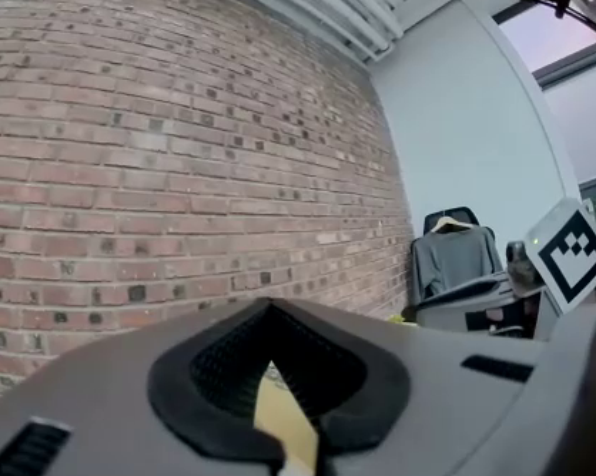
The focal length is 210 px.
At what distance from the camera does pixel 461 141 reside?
4.264 feet

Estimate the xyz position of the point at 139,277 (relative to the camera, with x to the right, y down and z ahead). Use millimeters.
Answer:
(-382, 112, 447)

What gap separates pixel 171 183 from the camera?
51.2cm

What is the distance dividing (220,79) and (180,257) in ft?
2.157

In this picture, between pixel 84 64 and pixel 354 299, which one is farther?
pixel 354 299

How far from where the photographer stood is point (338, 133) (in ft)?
3.538

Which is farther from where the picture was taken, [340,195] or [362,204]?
[362,204]

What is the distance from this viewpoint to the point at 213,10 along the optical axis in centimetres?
60.8

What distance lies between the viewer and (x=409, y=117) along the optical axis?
4.956 ft

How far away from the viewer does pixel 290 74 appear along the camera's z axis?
0.886m

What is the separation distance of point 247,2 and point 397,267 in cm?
184.6

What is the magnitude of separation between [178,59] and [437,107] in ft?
5.835

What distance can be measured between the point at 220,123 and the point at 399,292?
1346mm

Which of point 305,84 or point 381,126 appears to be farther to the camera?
point 381,126

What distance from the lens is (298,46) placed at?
3.235ft

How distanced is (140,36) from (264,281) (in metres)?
0.970

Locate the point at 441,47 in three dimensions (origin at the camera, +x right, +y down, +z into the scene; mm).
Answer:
(1248, -1454, 1189)

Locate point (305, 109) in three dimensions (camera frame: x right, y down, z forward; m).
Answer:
(0.053, -0.622, 0.927)

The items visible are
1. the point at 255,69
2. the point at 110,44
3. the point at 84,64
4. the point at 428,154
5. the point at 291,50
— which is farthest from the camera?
the point at 428,154

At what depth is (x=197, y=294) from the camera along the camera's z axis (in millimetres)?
546

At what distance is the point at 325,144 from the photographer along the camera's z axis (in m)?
0.985

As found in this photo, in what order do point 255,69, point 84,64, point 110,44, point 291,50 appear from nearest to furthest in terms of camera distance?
point 84,64 → point 110,44 → point 255,69 → point 291,50

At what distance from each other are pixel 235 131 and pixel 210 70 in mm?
277
